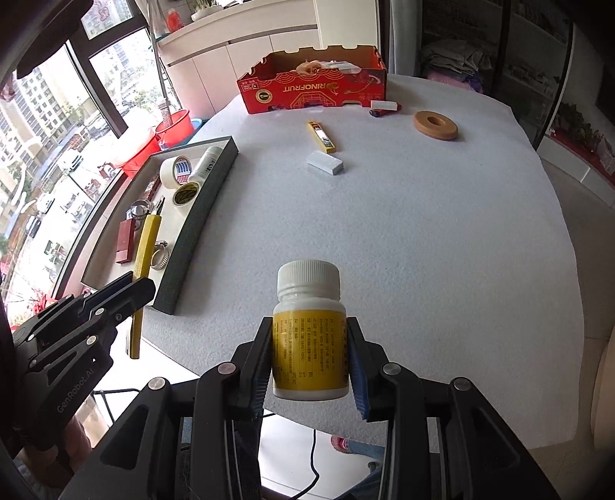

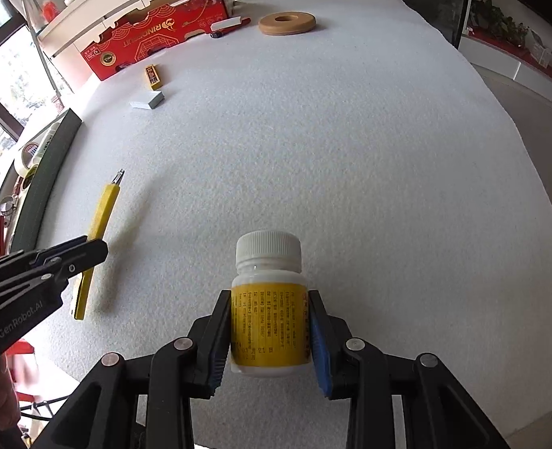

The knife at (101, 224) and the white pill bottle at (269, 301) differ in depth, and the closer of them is the white pill bottle.
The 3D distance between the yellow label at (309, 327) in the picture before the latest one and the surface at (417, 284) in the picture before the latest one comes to 16.7 cm.
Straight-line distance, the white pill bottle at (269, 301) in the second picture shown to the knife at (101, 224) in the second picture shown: 14.7 cm.
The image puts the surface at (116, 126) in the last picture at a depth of 24.5 cm.
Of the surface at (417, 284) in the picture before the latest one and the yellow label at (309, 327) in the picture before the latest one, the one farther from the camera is the surface at (417, 284) in the picture before the latest one.
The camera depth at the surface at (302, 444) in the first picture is 58.5 cm.
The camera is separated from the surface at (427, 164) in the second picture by 15.5 cm.
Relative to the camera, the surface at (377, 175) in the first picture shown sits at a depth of 29.3 cm.
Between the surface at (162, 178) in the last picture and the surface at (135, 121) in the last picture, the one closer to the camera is the surface at (162, 178) in the last picture.
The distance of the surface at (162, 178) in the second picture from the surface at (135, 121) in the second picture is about 11.8 cm.
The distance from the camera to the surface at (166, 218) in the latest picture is 17.0 cm.
